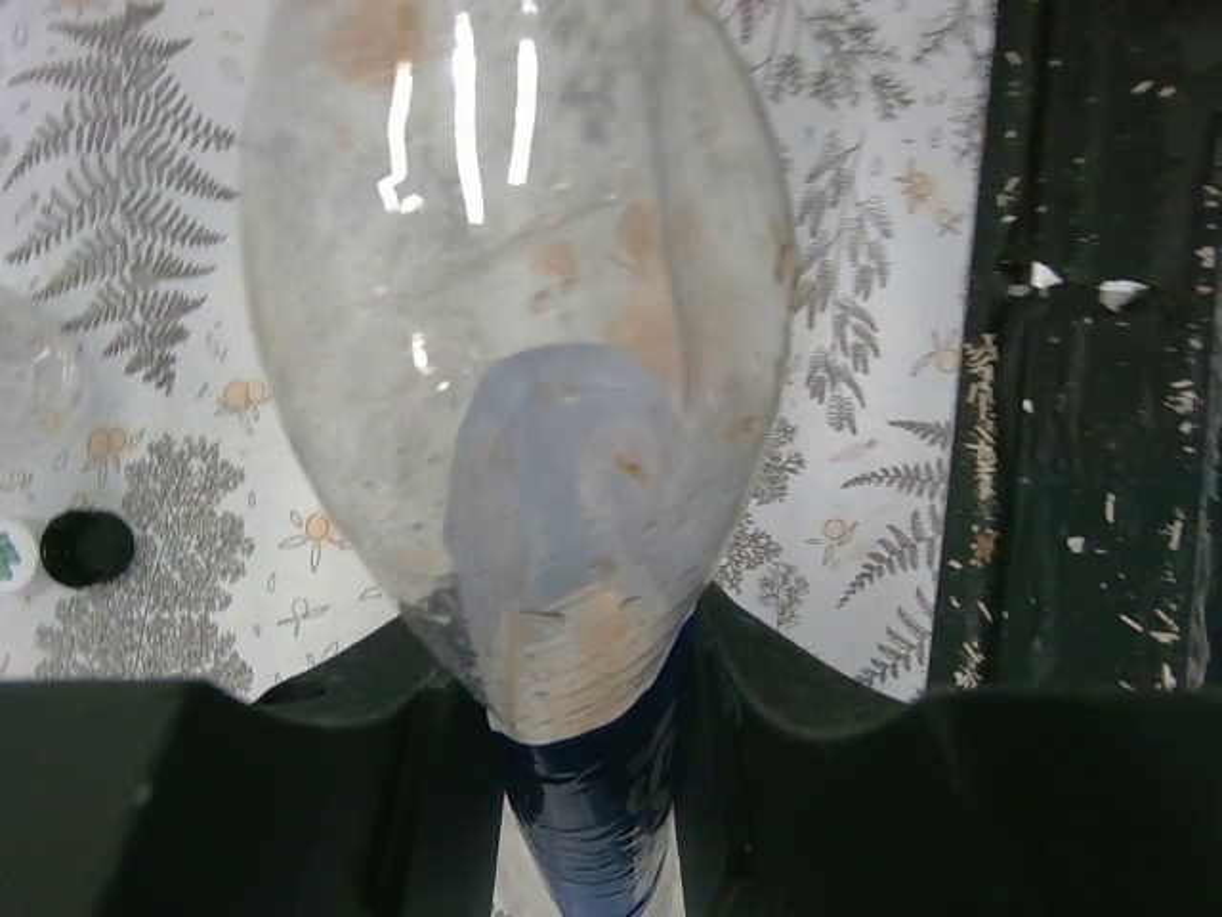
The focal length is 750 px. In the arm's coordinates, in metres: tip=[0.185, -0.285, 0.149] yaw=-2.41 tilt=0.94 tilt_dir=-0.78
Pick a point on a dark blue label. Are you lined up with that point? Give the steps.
Dark blue label: at (592, 797)
Going straight down, the gripper lands at: (619, 534)
Error right in the picture ≈ 0.006 m (as if seen from straight overhead; perspective puts the point's pixel left of the landing spot)
Error up in the picture ≈ -0.028 m
Picture right, in the arm's axes = (cos(yaw), sin(yaw)) = (cos(-2.41), sin(-2.41)) = (-0.744, -0.668)
Picture up, in the arm's axes = (-sin(yaw), cos(yaw)) = (0.668, -0.744)
Move = error right * picture right + error up * picture up = 0.006 * (-0.744, -0.668) + (-0.028) * (0.668, -0.744) = (-0.023, 0.017) m
Target = tip + move = (0.185, -0.285) + (-0.023, 0.017) = (0.162, -0.268) m
Distance to move = sqrt((-0.023)^2 + 0.017^2) = 0.029 m
Lined up (within 0.02 m)? 0.029 >= 0.02, so no
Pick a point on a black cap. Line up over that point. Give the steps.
Black cap: at (86, 549)
Going straight down, the gripper lands at: (619, 534)
Error right in the picture ≈ -0.207 m
Error up in the picture ≈ -0.008 m
Picture right, in the arm's axes = (cos(yaw), sin(yaw)) = (cos(-2.41), sin(-2.41)) = (-0.744, -0.668)
Picture up, in the arm's axes = (-sin(yaw), cos(yaw)) = (0.668, -0.744)
Move = error right * picture right + error up * picture up = -0.207 * (-0.744, -0.668) + (-0.008) * (0.668, -0.744) = (0.149, 0.144) m
Target = tip + move = (0.185, -0.285) + (0.149, 0.144) = (0.334, -0.141) m
Distance to move = sqrt(0.149^2 + 0.144^2) = 0.207 m
Lined up to begin with (within 0.02 m)? 0.207 >= 0.02, so no
